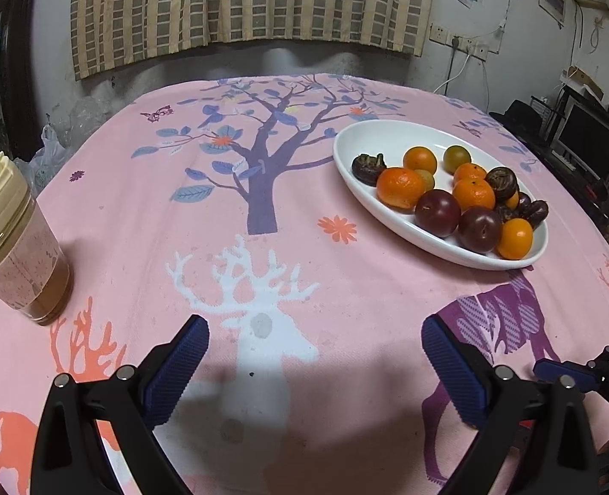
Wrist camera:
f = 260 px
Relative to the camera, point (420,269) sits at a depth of 18.6 centimeters.
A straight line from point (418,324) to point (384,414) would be 6.4 centimeters long.
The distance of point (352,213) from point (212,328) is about 14.7 centimeters.
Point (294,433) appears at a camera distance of 11.2 centimeters.
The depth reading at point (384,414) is 12.0 centimeters.
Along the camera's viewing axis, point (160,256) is 18.1 centimeters out.
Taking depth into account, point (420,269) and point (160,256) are 19.9 centimeters apart.
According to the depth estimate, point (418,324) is 15.7 centimeters from the camera.
